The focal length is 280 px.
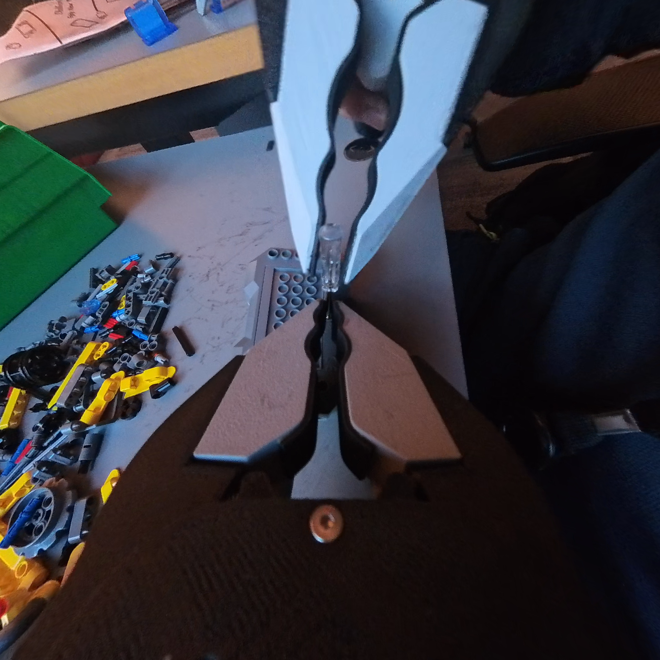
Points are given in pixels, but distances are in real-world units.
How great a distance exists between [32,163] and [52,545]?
28.1cm

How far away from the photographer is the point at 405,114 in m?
0.10

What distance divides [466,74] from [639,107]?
292 millimetres

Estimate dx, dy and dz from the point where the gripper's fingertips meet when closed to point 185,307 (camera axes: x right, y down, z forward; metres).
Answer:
(-0.118, -0.003, 0.074)

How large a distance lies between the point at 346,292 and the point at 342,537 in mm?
156

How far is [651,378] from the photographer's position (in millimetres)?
106

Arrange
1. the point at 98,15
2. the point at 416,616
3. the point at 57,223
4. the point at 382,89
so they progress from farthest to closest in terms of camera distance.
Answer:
the point at 98,15, the point at 57,223, the point at 382,89, the point at 416,616

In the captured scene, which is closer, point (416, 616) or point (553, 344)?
point (416, 616)

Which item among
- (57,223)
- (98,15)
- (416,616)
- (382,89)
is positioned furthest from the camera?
(98,15)

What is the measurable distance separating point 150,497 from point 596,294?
0.19 meters

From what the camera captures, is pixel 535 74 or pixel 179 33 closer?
pixel 535 74

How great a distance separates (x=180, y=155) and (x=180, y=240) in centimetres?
15.3

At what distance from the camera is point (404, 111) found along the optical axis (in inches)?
3.94

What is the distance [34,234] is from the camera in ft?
0.82

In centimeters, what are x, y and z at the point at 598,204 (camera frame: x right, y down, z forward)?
(16.1, -7.6, 16.6)

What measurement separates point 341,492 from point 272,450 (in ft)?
0.32

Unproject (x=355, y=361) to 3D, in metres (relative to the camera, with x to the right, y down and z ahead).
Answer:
(0.009, 0.011, 0.093)

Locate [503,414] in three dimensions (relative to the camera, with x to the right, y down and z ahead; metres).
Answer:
(0.098, 0.048, 0.157)

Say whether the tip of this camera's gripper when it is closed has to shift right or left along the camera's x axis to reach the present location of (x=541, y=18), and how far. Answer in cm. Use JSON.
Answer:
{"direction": "right", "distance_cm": 13.5}

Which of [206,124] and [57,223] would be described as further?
[206,124]

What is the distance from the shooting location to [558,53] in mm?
190

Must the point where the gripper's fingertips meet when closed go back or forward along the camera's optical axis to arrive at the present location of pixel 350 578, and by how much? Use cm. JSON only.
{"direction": "back", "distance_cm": 10.9}

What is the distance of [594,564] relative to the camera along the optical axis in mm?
114

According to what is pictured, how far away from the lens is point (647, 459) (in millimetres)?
100

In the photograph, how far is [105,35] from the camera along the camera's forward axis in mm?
340

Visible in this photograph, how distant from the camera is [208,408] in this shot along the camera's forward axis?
7.6 cm

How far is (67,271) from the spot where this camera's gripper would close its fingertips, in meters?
0.30
